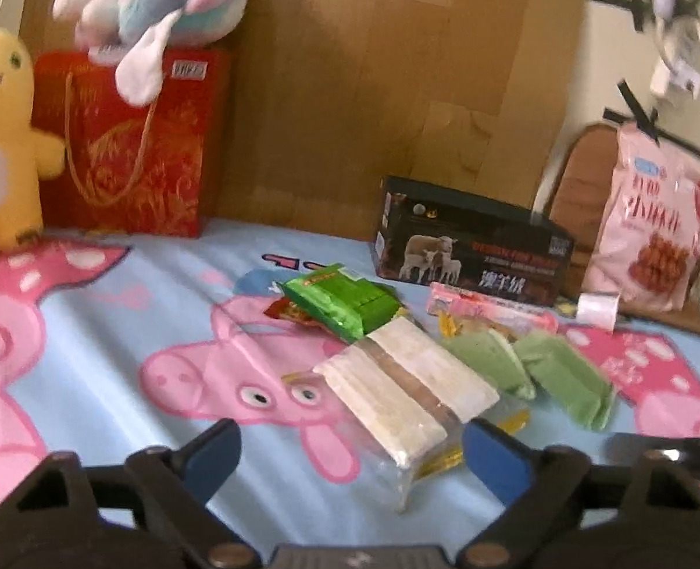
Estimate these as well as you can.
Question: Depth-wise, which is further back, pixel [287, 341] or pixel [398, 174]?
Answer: Pixel [398, 174]

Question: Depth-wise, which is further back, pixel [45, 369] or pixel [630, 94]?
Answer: Pixel [630, 94]

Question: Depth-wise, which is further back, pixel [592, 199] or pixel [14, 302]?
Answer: Pixel [592, 199]

